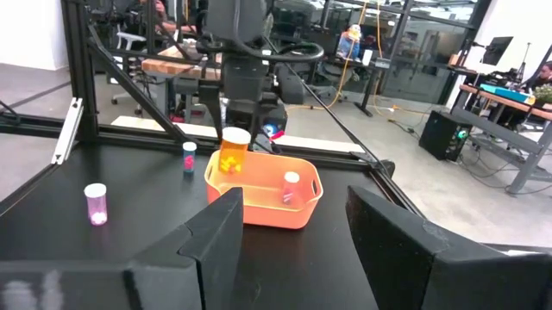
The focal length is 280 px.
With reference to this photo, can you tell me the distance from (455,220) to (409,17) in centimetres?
348.9

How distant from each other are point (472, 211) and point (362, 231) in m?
2.699

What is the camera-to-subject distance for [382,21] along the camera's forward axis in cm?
420.1

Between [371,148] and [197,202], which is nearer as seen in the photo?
[197,202]

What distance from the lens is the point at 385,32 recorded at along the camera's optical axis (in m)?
4.252

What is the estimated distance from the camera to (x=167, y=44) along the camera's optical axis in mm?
1911

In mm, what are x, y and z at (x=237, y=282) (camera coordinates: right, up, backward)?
(-50, -175, -376)

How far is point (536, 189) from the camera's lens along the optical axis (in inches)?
108.25

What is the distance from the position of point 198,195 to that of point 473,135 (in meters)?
3.682

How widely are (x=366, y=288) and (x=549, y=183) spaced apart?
3552mm

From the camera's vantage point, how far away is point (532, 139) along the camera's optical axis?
8.720ft

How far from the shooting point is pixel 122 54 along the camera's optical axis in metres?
1.591

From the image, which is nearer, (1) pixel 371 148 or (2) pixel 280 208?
(2) pixel 280 208

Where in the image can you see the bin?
[259,205]

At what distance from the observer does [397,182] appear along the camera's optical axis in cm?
249.8

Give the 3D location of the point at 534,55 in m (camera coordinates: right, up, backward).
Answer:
(3.317, 1.243, -3.550)

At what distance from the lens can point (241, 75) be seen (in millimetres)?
330

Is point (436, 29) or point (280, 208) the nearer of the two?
point (280, 208)
